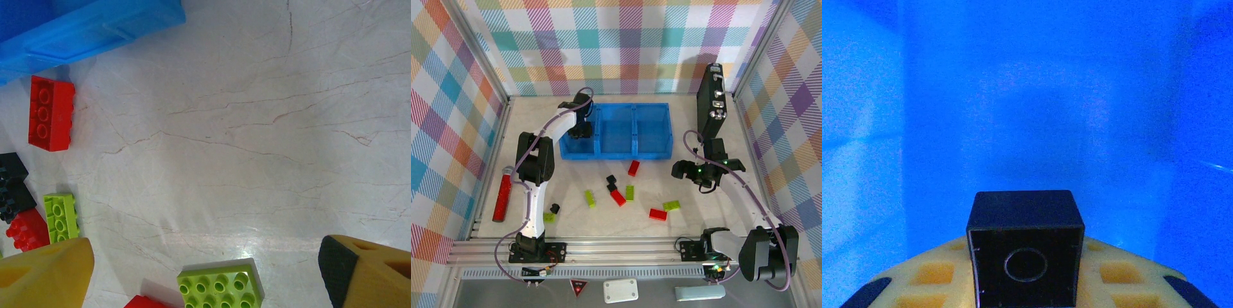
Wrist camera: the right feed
1. Give me the in-plane correction for aiming the gripper at the black cube located at 1025,249.
left 0.000 m and up 0.018 m
